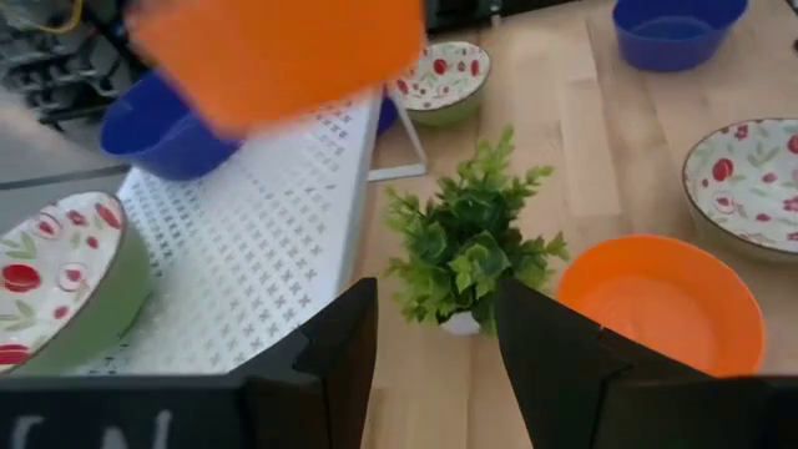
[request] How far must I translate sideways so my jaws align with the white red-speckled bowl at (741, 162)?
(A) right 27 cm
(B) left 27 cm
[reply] A
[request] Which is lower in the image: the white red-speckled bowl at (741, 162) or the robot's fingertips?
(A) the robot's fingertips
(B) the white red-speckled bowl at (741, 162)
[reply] A
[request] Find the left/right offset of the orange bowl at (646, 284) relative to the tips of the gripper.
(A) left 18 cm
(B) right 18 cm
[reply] B
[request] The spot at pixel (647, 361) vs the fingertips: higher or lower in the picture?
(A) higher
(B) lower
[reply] B
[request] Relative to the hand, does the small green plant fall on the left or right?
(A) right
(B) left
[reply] A
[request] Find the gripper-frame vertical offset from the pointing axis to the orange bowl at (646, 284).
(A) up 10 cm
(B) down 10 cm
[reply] B
